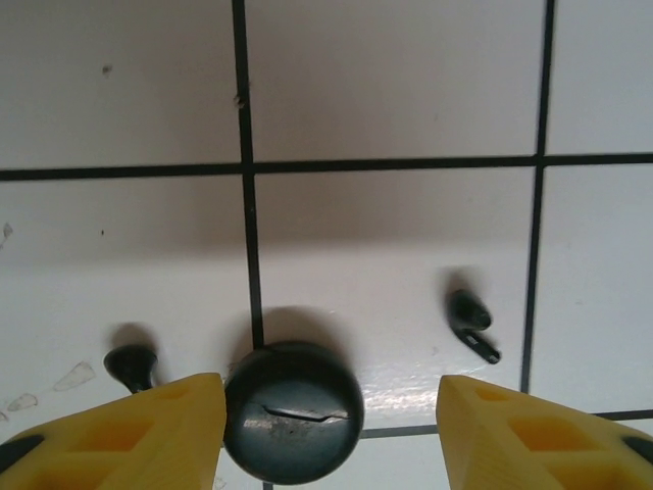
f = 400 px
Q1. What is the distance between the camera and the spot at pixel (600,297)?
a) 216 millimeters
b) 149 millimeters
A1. b) 149 millimeters

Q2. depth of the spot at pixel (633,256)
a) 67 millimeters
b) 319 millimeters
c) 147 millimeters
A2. c) 147 millimeters

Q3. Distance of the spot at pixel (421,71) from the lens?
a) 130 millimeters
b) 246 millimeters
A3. a) 130 millimeters

